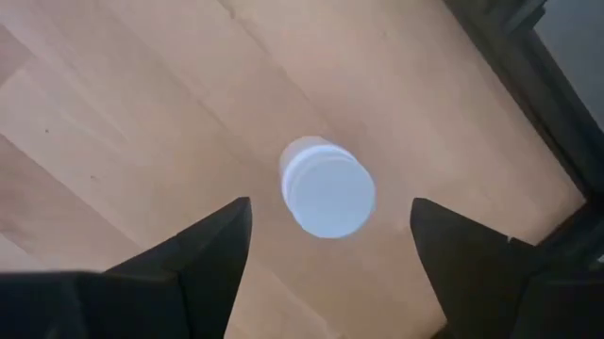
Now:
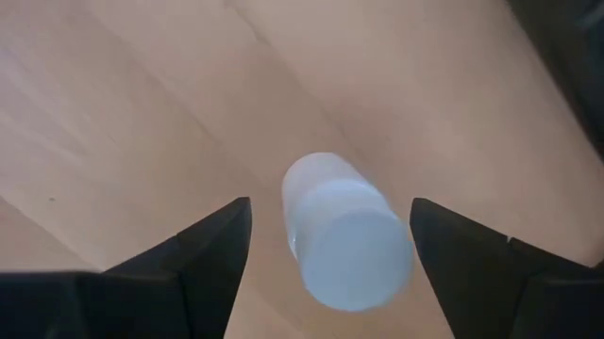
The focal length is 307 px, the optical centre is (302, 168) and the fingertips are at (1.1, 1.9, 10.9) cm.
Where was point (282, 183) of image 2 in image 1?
[279, 161]
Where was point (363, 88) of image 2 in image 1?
[342, 85]
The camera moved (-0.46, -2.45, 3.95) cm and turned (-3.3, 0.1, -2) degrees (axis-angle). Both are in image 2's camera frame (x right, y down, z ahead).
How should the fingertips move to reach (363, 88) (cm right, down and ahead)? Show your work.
In image 1: (342, 85)
Lens distortion: small
Without the rotation = (342, 85) rotated by (3.3, -0.1, 2) degrees = (345, 67)
Disparity in y = 67 - 88 = -21 px
Pixels from centre = 67 - 168 = -101 px
Depth = (focal length · move down - pixels from centre · move ahead) / disparity = (307 · (-2.45) - (-101) · 3.95) / (-21) = (-752.15 - (-398.95)) / (-21) = -353.2 / (-21) = 16.8 cm
Right of the camera = (x - centre x) · depth / focal length = (363 - 302) · 16.8 / 307 = 3.3 cm
Down from the camera = (y - centre y) · depth / focal length = (88 - 168) · 16.8 / 307 = -4.4 cm
From the fingertips = (right, down, depth) - fingertips = (3.3, -4.4, 16.8) - (1.1, 1.9, 10.9) = (2.2, -6.3, 5.9) cm
Is that point where the fingertips would close? no
